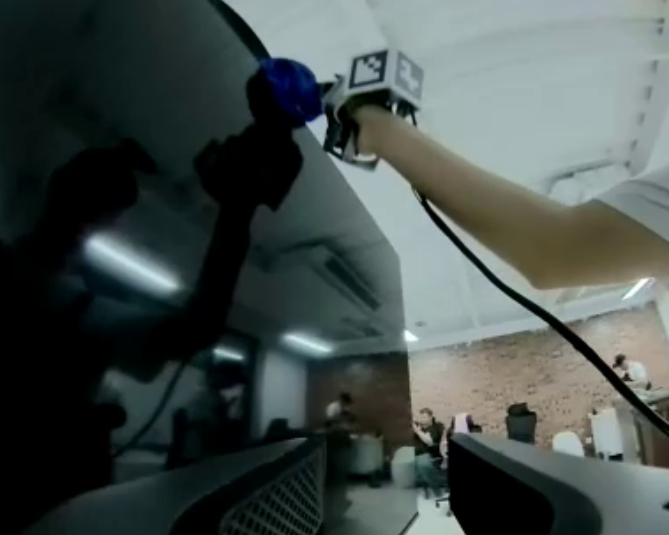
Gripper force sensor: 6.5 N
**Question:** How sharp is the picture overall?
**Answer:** The picture is somewhat soft and blurry, especially in the background.

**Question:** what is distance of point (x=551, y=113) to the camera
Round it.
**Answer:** Depth: 132 cm.

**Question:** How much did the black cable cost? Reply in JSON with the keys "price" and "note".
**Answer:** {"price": null, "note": "The photo can't show what the cable cost."}

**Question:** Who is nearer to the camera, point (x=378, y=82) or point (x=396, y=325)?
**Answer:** Looks like point (x=378, y=82).

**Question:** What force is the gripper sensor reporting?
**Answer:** The gripper sensor is reporting a force of 6.5 N.

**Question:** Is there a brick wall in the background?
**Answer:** Yes, there is.

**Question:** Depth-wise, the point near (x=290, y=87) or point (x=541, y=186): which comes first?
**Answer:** The point near (x=290, y=87) is closer to the camera.

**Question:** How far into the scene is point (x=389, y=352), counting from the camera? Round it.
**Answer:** Approximately 57 cm.

